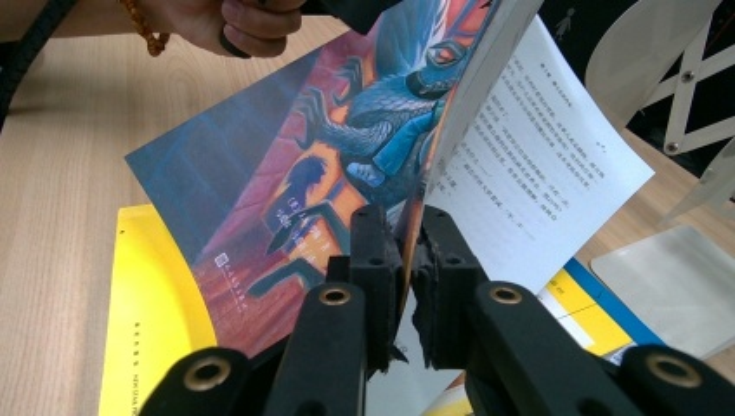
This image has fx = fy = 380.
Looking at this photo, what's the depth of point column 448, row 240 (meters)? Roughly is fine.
0.09
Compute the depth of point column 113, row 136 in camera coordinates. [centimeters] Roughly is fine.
30
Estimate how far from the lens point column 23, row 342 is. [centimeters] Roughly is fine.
18
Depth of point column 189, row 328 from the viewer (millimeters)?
152
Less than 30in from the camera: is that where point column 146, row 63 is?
Yes.
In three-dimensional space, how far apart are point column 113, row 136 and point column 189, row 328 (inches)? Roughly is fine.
9
